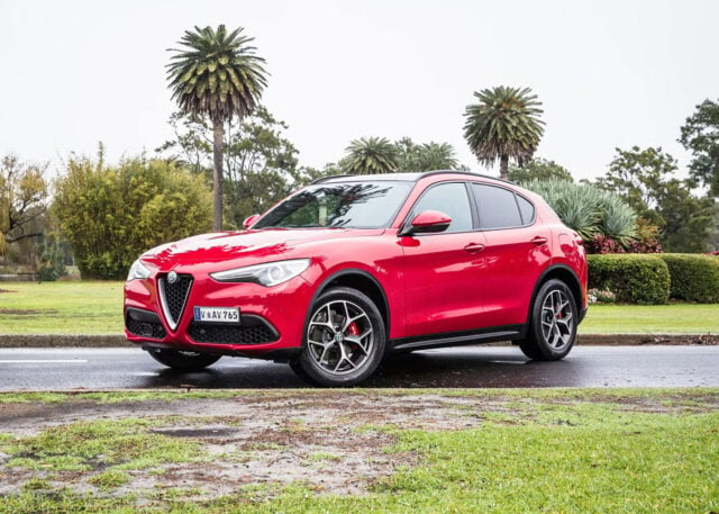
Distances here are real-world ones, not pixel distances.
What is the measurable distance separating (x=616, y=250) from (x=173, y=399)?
21817 mm

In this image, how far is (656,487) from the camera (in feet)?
13.2

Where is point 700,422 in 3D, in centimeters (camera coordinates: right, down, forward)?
(203, 98, 555)

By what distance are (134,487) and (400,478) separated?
117cm

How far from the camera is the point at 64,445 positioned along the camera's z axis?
4859 millimetres

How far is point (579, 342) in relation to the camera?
12.2m

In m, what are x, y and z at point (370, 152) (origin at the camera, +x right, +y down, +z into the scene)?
(0.78, -7.63, 68.19)

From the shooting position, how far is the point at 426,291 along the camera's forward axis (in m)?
8.04

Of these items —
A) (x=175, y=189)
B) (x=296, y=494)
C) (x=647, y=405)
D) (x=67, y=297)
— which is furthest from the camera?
(x=175, y=189)

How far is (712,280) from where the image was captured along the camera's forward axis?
25.5 m

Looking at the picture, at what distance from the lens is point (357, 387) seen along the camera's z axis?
295 inches

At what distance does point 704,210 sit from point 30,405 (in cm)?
7417

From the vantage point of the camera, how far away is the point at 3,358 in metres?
10.0

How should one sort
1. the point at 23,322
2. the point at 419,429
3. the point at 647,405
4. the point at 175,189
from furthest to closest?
the point at 175,189, the point at 23,322, the point at 647,405, the point at 419,429

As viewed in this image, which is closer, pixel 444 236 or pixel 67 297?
pixel 444 236

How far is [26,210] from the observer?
64250 millimetres

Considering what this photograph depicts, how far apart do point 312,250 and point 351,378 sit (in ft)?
3.48

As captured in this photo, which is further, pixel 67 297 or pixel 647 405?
pixel 67 297

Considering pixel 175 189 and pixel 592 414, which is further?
pixel 175 189

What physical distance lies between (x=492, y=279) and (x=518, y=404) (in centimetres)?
255

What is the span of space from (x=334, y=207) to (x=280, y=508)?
4916mm

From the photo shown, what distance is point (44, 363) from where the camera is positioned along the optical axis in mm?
9352

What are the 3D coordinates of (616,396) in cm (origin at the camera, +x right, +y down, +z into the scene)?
(187, 101, 679)
